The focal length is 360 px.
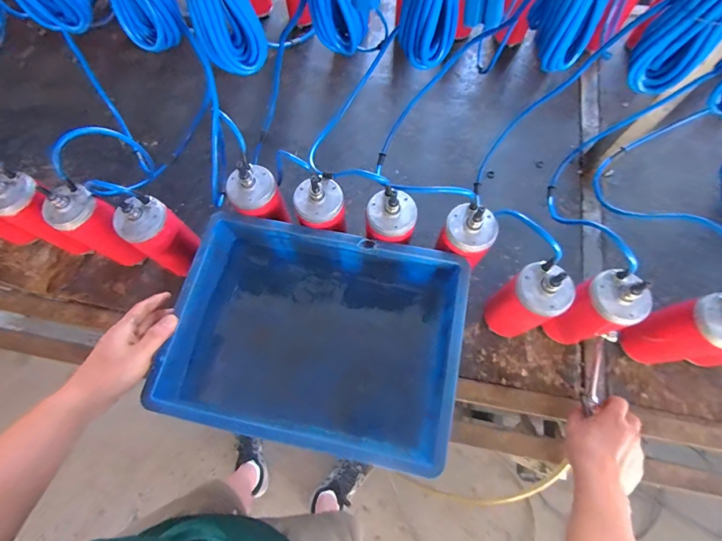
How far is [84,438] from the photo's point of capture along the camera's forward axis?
1.19 metres

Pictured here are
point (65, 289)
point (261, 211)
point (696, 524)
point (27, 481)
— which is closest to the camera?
point (27, 481)

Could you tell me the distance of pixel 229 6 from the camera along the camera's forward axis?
376 millimetres

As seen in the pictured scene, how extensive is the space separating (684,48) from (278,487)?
1403mm

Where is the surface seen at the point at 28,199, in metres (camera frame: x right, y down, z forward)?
(-0.502, -0.107, 0.546)

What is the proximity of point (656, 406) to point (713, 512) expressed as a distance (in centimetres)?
102.6

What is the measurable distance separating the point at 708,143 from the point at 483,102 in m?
0.45

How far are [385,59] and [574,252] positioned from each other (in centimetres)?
61.4

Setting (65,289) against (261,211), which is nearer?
(261,211)

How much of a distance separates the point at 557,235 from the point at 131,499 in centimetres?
149.9

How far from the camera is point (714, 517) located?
1.16m

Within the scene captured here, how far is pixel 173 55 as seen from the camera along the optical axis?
0.80m

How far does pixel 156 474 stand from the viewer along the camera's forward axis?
1.23 m

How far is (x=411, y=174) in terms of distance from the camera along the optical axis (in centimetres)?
74.3

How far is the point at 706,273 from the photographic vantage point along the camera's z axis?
0.60 meters

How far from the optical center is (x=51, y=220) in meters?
0.53

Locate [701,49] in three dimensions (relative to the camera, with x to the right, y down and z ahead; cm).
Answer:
(31.7, -20.6, 33.7)

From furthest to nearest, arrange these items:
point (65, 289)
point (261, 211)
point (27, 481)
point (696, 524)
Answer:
point (696, 524) → point (65, 289) → point (261, 211) → point (27, 481)

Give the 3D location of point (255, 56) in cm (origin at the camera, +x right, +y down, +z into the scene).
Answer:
(-12.5, -25.4, 42.9)

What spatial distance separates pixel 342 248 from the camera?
1.796ft

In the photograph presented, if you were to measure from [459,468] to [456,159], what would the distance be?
1.04 m

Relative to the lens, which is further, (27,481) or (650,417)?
(650,417)

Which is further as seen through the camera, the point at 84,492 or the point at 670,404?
the point at 84,492
